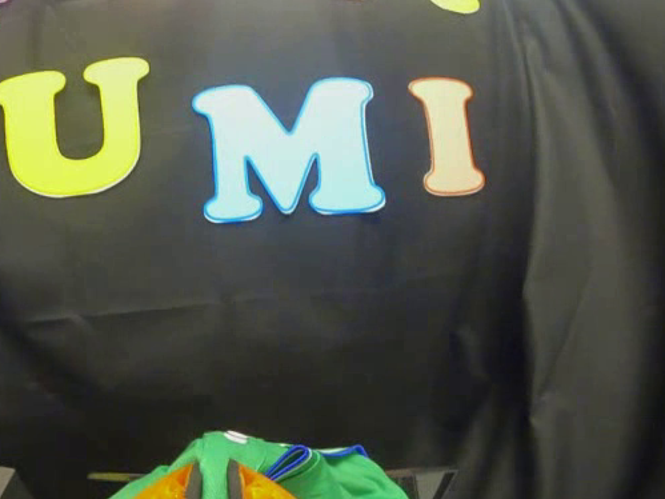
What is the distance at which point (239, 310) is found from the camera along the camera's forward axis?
0.883 metres

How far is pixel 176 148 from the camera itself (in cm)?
80.1

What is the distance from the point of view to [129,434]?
87.1 centimetres

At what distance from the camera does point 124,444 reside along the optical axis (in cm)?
87.3

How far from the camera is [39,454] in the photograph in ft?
2.656

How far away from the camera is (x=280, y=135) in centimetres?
84.5

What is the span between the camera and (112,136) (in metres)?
0.760

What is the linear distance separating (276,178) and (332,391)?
57.2 cm

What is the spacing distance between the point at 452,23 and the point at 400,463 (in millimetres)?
1363

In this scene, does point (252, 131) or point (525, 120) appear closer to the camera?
point (252, 131)

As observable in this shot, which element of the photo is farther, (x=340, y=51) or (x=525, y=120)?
(x=525, y=120)

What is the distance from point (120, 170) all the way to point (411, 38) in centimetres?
73.2

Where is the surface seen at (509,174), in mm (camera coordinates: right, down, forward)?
(445, -217, 1008)

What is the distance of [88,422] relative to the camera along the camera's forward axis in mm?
837

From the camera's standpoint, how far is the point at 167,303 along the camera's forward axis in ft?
2.759

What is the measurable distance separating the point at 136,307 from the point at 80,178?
0.330 meters

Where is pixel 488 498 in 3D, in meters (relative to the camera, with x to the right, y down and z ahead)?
(0.496, 0.764, 0.995)

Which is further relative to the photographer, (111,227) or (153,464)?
(153,464)

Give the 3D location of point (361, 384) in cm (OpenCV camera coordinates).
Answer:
(8.1, 36.7, 100.8)

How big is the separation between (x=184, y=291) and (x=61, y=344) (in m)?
0.313

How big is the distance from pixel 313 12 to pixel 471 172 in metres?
0.538
